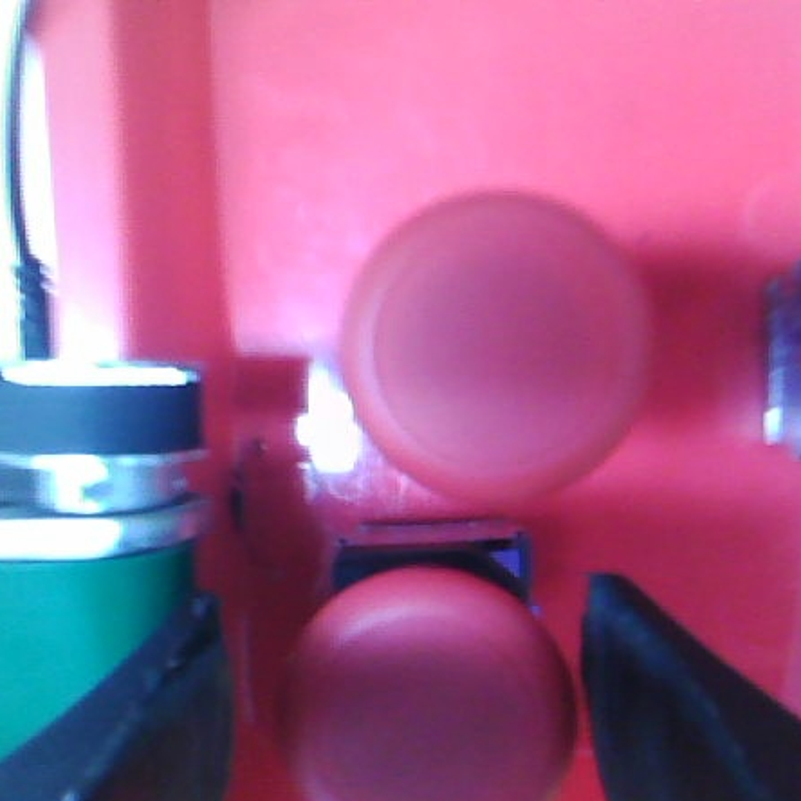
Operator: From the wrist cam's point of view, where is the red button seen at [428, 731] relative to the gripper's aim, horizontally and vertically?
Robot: 0.1 cm right, 0.4 cm down
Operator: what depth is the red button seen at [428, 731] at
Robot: 10.9 cm
